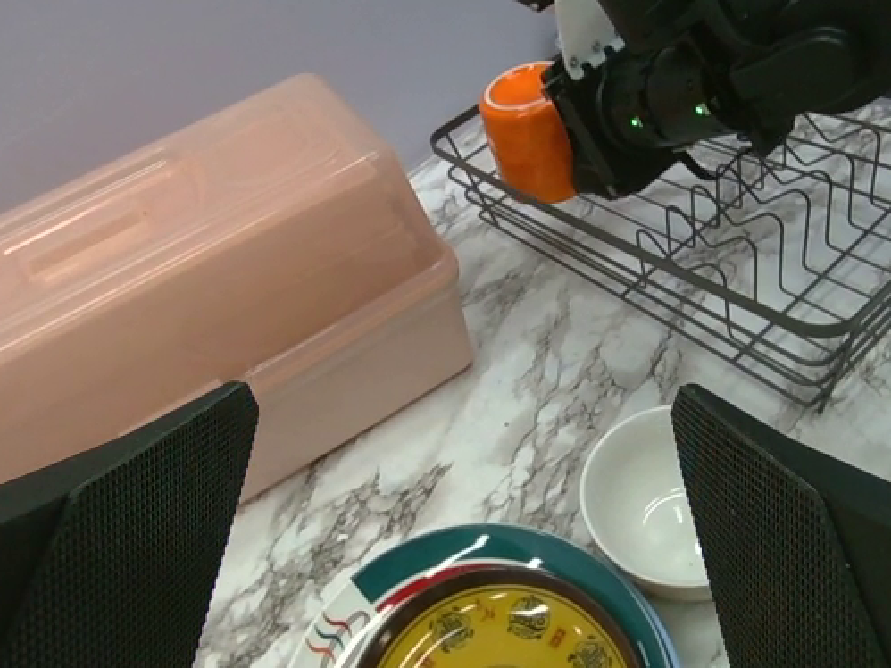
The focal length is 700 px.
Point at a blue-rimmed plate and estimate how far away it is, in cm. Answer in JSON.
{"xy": [322, 665], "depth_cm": 37.2}
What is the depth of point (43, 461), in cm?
42.7
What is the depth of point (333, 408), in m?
0.516
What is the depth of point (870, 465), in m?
0.436
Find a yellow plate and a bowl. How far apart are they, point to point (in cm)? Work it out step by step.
Yellow plate: pixel (497, 651), depth: about 37.2 cm
Bowl: pixel (636, 508), depth: about 45.4 cm
Offset across the image: about 10.6 cm
Depth offset = 45.4 - 37.2 = 8.2 cm
Distance = sqrt(offset across the image^2 + depth offset^2) = sqrt(10.6^2 + 8.2^2) = 13.4 cm
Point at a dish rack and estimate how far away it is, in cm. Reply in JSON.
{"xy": [782, 263], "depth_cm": 57.4}
